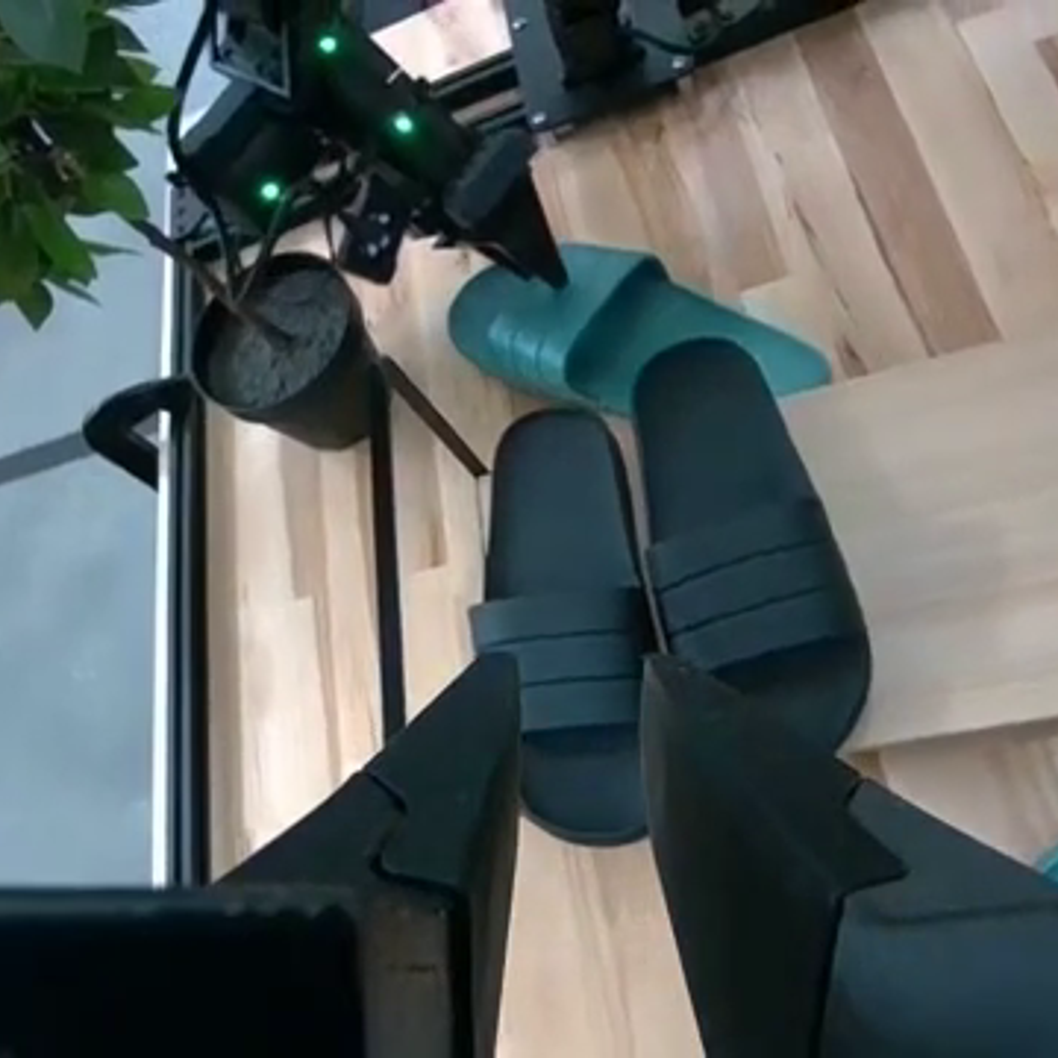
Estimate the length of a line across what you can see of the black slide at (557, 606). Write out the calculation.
Physical size ≈ 24.6 cm
Edge pixels: (524, 418), (600, 843)
Size in pixels = √((600 - 524)² + (843 - 418)²) = 432 px
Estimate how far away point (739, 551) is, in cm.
45.6
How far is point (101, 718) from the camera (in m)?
1.78
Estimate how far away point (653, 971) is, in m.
0.50
